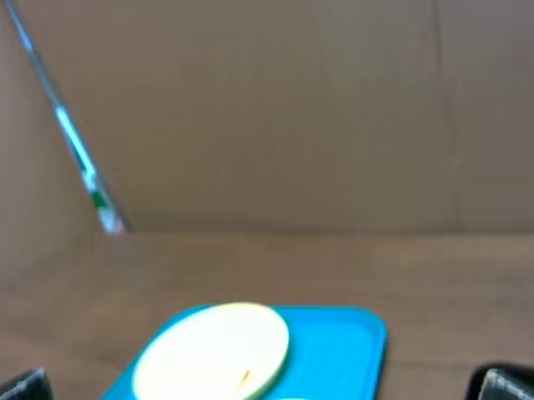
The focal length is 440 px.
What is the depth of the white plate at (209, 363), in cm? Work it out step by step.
Physical span ≈ 18.5 cm
Edges: (136, 398), (286, 326)
Span in the image = √((286 - 136)² + (398 - 326)²) = 166 px
Distance = focal length × physical span / span in the image = 440 × 18.5 / 166 = 49.0 cm
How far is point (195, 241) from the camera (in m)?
0.906
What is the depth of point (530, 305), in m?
0.477
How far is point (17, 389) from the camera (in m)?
0.082
